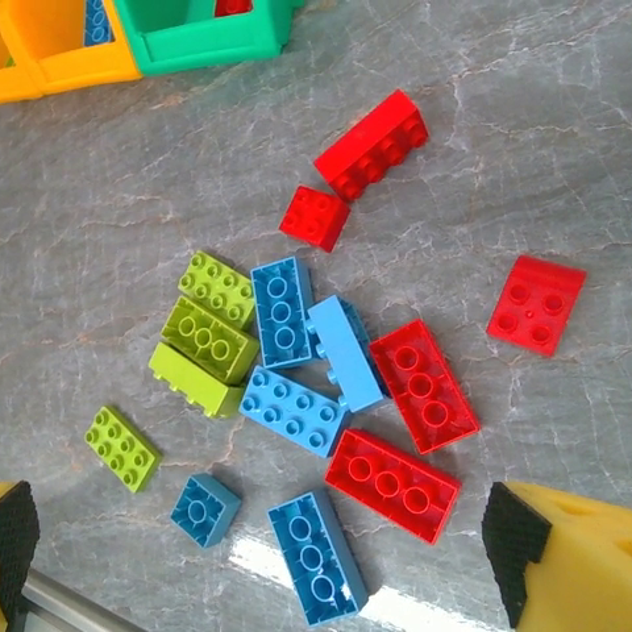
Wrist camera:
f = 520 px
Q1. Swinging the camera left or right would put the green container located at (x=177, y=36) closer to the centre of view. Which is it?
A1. Left.

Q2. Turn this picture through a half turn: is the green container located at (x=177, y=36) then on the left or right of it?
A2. Right.

